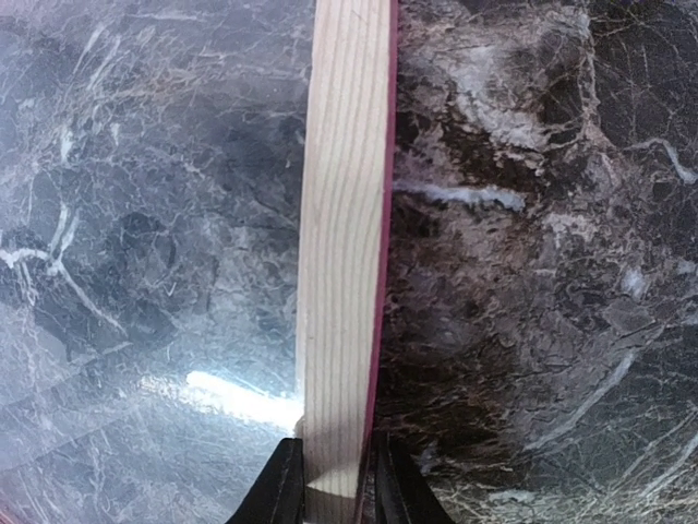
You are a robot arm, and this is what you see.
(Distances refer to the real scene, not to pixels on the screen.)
| d(pixel (180, 235), pixel (529, 85)) | 4.2 inches |
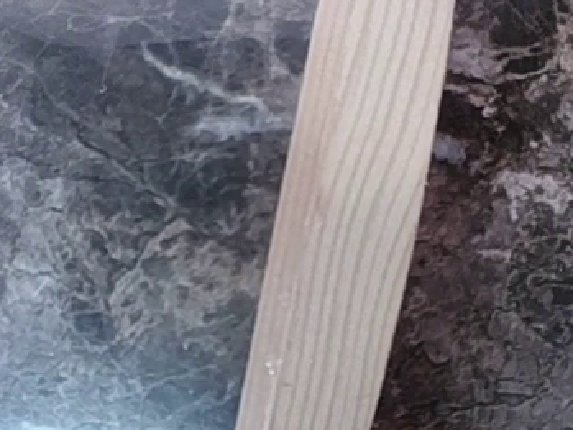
| d(pixel (314, 179), pixel (245, 255)) | 1.0 inches |
